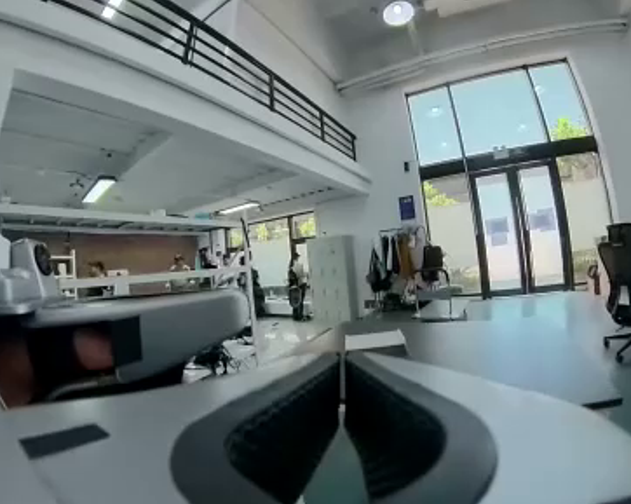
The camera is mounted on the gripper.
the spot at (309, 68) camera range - 444cm
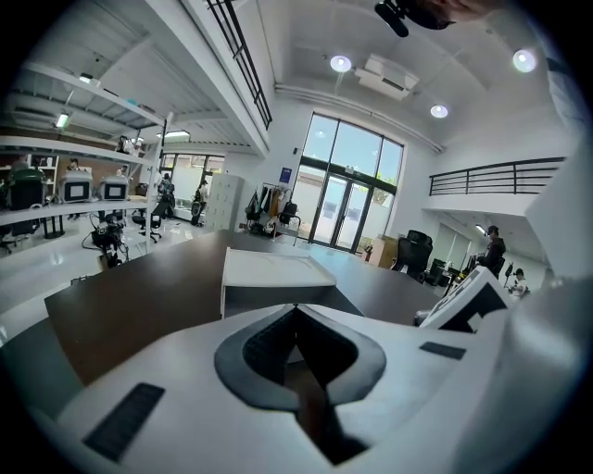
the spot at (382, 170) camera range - 439cm
